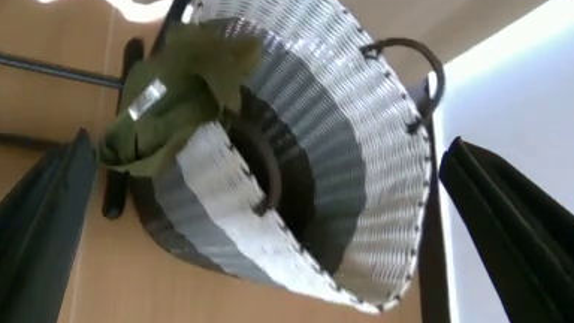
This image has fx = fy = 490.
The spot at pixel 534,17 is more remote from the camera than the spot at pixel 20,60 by twenty-one centimetres.
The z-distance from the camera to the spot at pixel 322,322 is one hundred centimetres.
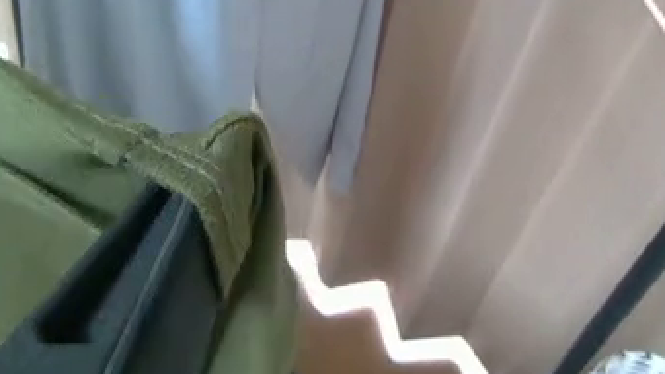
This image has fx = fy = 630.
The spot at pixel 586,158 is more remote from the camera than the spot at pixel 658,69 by ten centimetres.
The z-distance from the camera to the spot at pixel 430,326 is one hundred three centimetres.
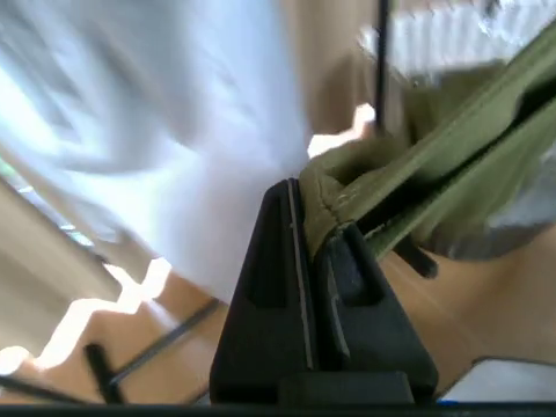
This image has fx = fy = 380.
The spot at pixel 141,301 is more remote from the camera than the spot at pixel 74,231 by twenty centimetres.
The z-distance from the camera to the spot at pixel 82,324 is eighty-five centimetres.
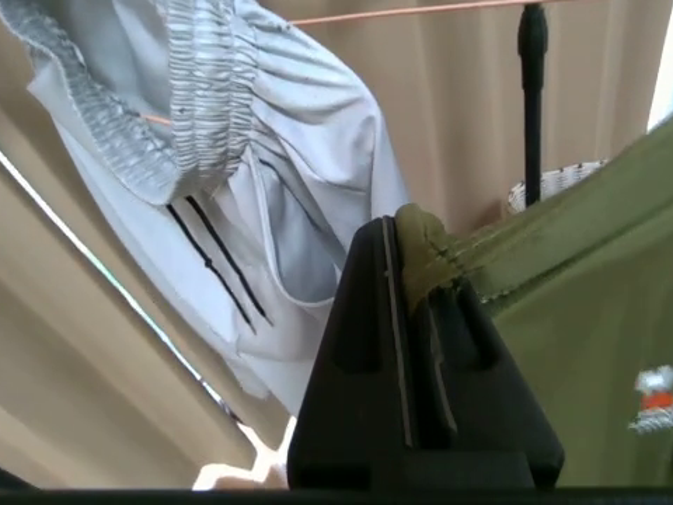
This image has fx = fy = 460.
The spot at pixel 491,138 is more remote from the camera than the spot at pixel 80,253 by twenty-four centimetres.
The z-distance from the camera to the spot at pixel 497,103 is eighty centimetres.
